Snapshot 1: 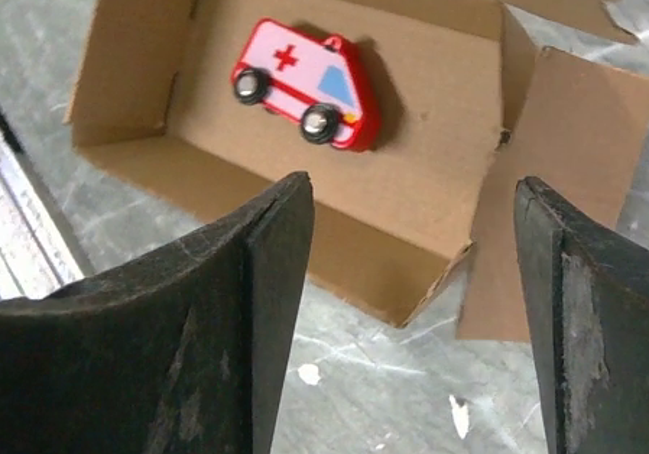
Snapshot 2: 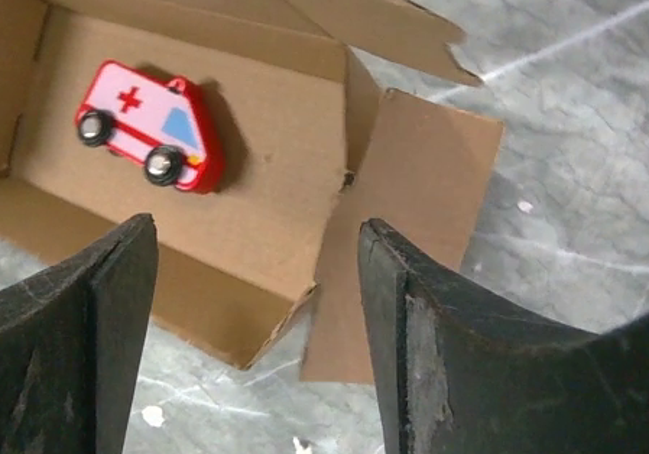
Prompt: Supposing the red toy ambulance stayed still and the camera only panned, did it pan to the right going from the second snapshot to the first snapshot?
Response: No.

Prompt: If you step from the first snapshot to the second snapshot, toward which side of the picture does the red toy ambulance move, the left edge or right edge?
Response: Left edge.

